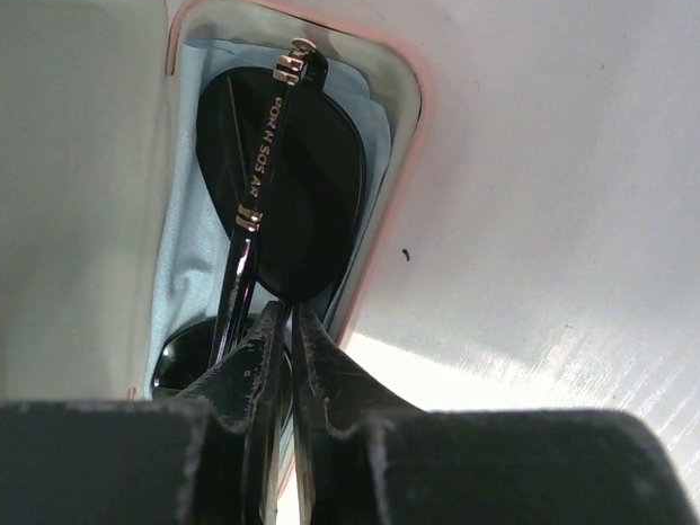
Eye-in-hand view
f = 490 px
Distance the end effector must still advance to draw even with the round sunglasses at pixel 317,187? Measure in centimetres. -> 1.0 cm
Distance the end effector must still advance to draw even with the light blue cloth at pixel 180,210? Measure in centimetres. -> 2.0 cm
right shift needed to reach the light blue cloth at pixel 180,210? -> no
